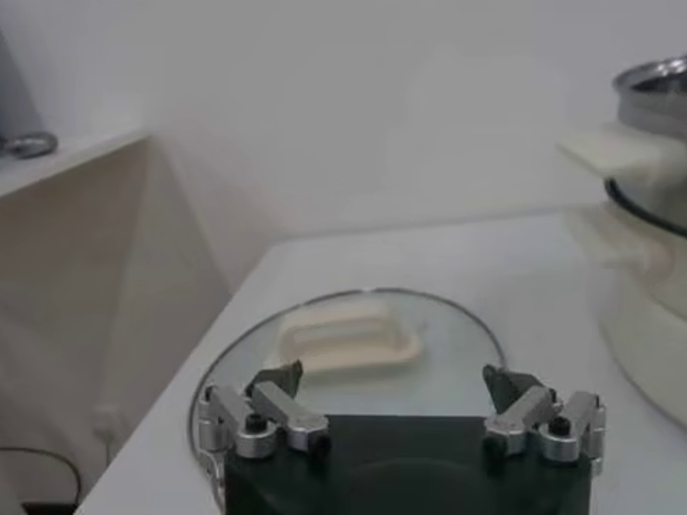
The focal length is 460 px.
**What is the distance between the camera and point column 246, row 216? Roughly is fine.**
Point column 246, row 216 is at a depth of 76 centimetres.

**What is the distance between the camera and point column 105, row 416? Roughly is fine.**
Point column 105, row 416 is at a depth of 105 centimetres.

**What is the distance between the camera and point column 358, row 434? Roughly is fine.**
Point column 358, row 434 is at a depth of 15 centimetres.

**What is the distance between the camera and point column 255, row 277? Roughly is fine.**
Point column 255, row 277 is at a depth of 65 centimetres.

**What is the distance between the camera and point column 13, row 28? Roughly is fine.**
Point column 13, row 28 is at a depth of 70 centimetres.

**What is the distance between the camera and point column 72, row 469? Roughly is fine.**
Point column 72, row 469 is at a depth of 117 centimetres.

